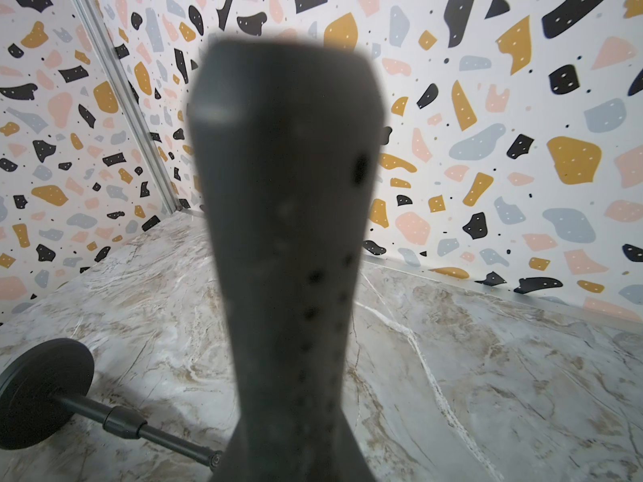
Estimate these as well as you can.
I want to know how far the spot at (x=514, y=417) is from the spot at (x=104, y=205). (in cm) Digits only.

88.1

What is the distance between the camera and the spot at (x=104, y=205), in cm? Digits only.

64.9

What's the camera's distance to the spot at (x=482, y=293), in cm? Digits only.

44.4

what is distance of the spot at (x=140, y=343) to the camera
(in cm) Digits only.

41.4

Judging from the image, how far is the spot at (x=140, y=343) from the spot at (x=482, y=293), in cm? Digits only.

54.8

